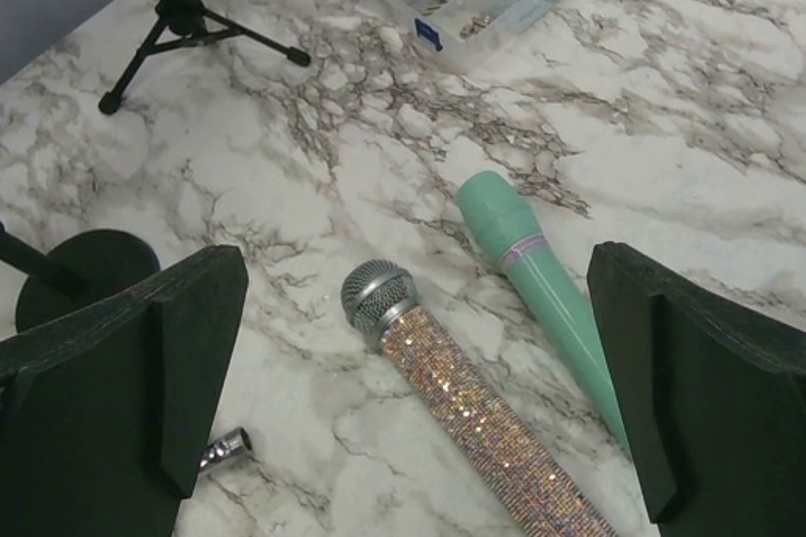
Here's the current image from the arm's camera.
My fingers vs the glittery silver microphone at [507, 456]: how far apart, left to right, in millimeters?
44 millimeters right
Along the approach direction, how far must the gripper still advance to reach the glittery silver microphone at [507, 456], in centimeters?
2.1 centimeters
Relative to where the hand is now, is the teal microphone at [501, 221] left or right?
Right
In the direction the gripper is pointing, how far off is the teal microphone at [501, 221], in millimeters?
163 millimeters
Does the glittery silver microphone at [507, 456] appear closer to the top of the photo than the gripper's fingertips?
No
